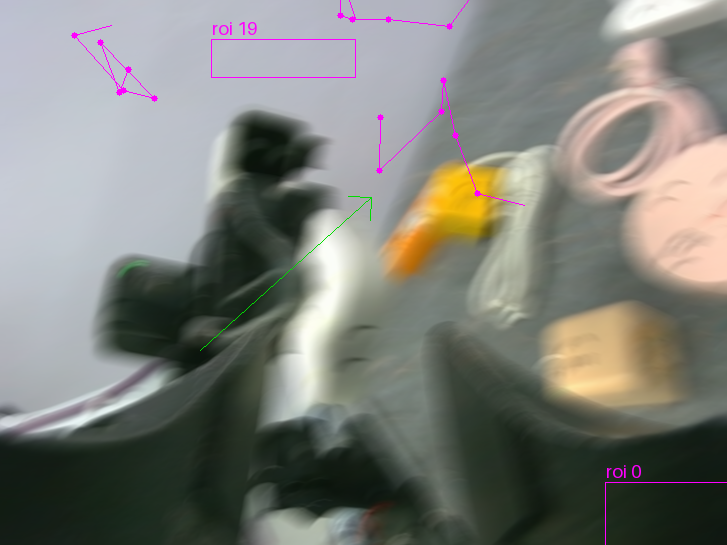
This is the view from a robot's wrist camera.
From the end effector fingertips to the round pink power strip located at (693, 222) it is 25.9 cm.
